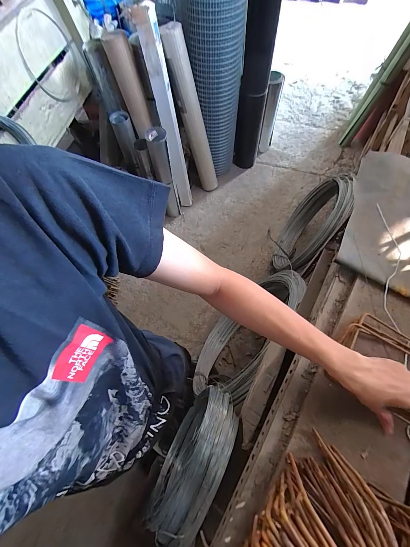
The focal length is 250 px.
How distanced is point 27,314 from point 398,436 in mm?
516

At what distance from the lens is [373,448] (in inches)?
14.67

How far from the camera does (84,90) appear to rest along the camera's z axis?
5.184 feet

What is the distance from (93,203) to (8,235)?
0.207ft

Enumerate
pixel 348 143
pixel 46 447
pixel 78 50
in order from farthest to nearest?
1. pixel 348 143
2. pixel 78 50
3. pixel 46 447

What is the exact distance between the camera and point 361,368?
13.03 inches

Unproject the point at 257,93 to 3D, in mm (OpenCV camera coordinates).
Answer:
(332, -1135, 1570)

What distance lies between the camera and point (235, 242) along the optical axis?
5.778ft

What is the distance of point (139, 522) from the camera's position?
118.2 centimetres

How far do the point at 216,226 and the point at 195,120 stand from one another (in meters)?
0.681

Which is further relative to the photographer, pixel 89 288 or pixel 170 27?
pixel 170 27

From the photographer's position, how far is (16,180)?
175 mm

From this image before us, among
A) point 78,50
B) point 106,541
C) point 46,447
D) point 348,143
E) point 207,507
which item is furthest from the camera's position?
point 348,143

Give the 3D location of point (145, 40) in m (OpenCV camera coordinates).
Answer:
(-0.275, -1.081, 1.152)

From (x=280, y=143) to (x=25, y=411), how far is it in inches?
99.21

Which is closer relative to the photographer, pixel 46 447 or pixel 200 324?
pixel 46 447

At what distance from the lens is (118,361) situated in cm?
27.9

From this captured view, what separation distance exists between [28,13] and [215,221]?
4.535 feet

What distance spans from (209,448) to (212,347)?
2.764 feet

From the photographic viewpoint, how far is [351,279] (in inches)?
19.14

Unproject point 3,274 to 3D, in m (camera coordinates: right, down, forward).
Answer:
(-0.143, 0.000, 0.177)

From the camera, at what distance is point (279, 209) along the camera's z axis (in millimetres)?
1850

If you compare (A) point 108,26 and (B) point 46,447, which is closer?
(B) point 46,447
